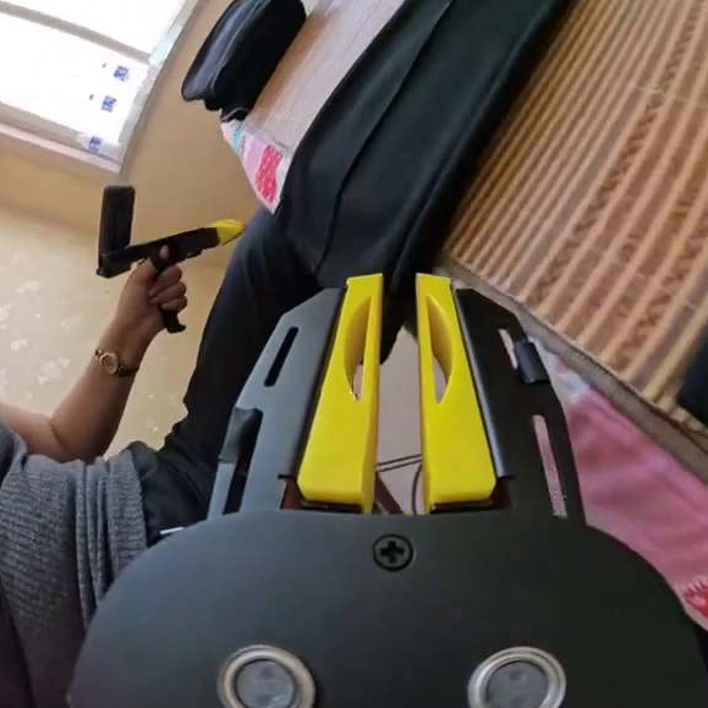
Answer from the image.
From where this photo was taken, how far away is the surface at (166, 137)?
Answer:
approx. 120.5 centimetres
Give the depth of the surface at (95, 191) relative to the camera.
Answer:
approx. 121.8 centimetres
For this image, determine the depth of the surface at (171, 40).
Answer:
approx. 92.9 centimetres
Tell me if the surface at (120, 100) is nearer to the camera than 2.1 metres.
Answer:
yes
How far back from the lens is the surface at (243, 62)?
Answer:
approx. 55.3 centimetres
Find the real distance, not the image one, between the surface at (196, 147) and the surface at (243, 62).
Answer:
approx. 91.8 centimetres
